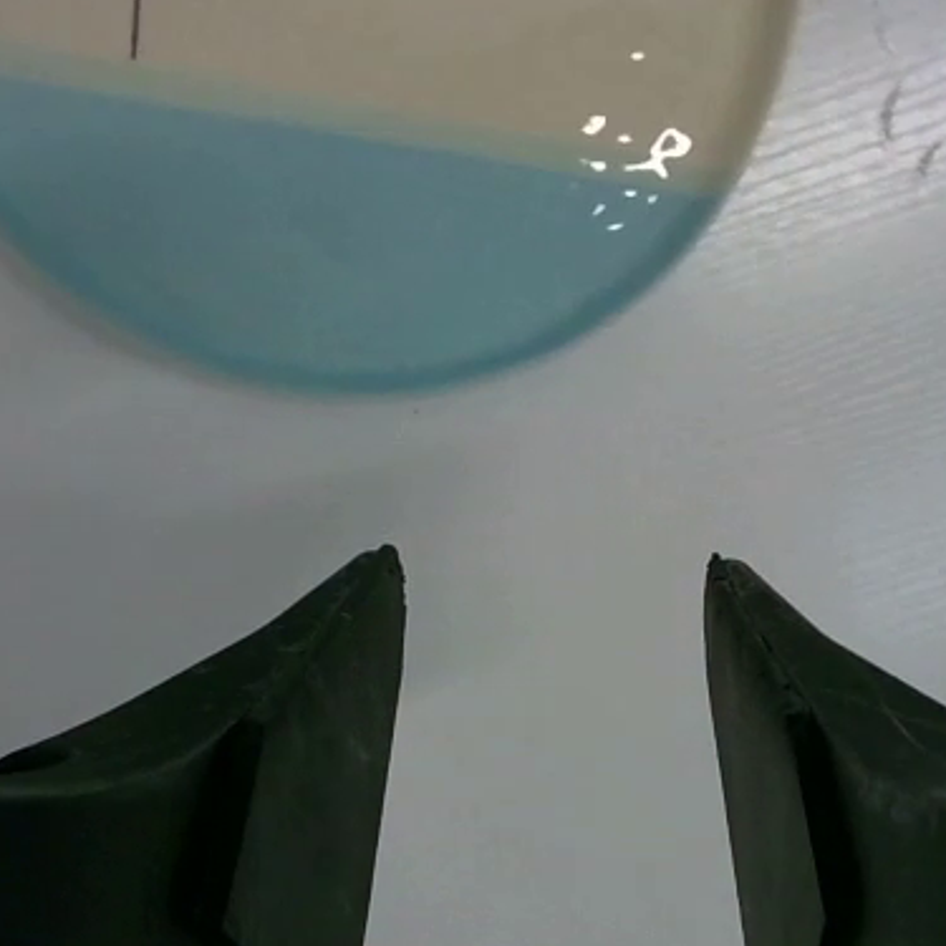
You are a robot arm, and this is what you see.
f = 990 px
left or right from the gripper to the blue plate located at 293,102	Left.
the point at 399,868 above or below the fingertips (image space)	Below.
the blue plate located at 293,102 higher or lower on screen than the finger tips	Higher.
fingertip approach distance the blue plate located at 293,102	5 inches.
